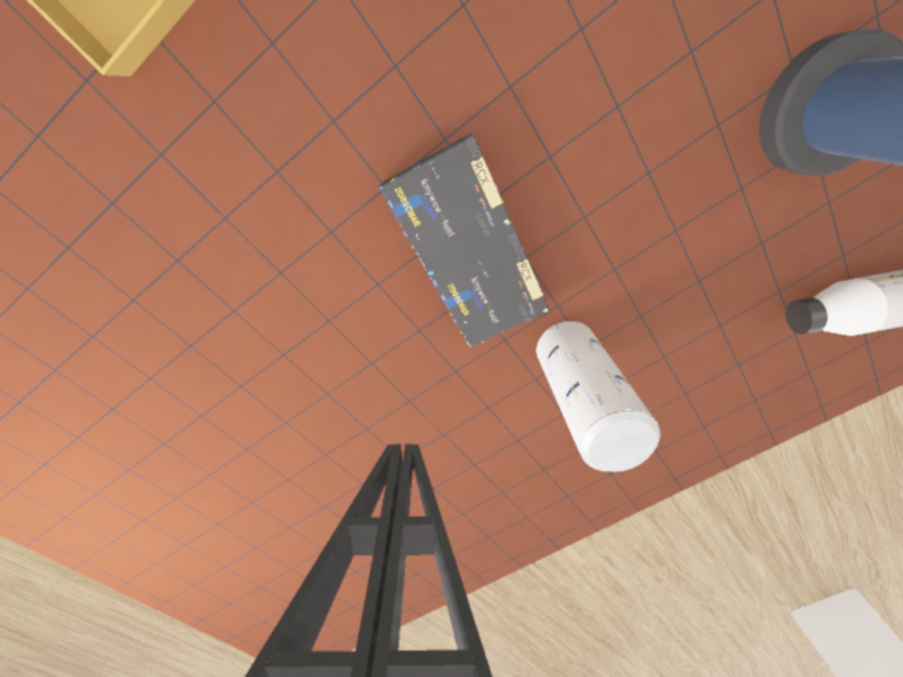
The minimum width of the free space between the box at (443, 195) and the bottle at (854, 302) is 21 cm.
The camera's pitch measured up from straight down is 30°.
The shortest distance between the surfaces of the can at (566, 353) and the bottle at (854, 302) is 17 cm.
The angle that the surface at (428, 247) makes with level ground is 0°.
